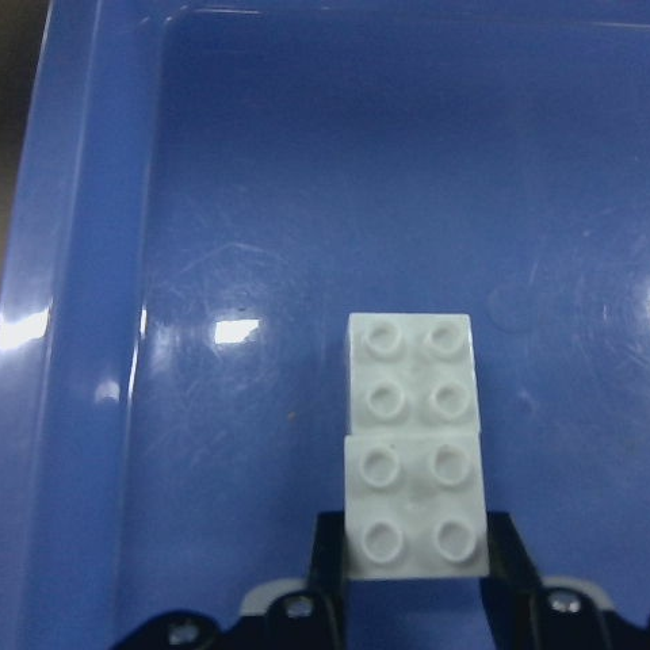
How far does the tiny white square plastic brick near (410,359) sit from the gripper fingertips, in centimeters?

5.0 cm.

